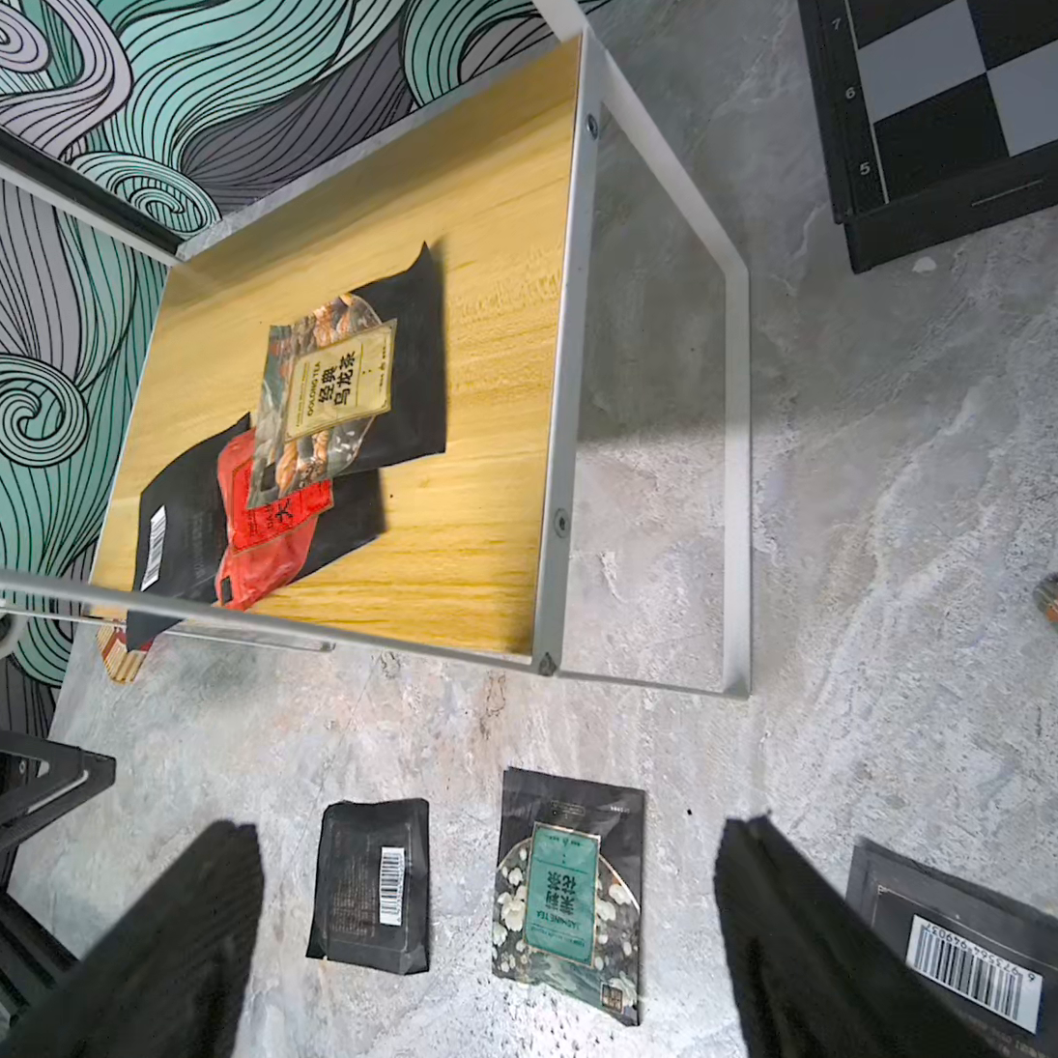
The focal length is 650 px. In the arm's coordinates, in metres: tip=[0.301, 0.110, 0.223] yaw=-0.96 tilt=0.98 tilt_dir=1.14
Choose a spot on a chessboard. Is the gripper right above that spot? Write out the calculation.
Chessboard: pixel (1034, 53)
Where the gripper would land: (812, 777)
Error right in the image ≈ 0.120 m
Error up in the image ≈ 0.242 m
Image right, in the arm's axes = (cos(yaw), sin(yaw)) = (cos(-0.96), sin(-0.96)) = (0.574, -0.819)
Image up, in the arm's axes = (-sin(yaw), cos(yaw)) = (0.819, 0.574)
Move = error right * image right + error up * image up = 0.120 * (0.574, -0.819) + 0.242 * (0.819, 0.574) = (0.267, 0.041) m
Target = tip + move = (0.301, 0.110) + (0.267, 0.041) = (0.568, 0.151) m
Length of the move = sqrt(0.267^2 + 0.041^2) = 0.270 m
Lined up (within 0.02 m)? 0.270 >= 0.02, so no
